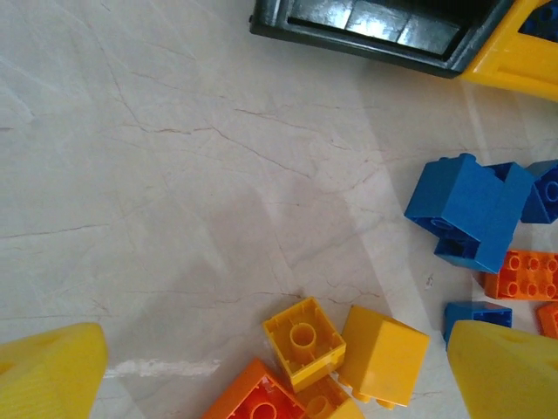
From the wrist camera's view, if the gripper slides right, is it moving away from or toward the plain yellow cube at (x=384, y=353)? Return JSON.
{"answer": "toward"}

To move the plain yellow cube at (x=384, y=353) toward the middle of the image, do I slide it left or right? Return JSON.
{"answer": "left"}

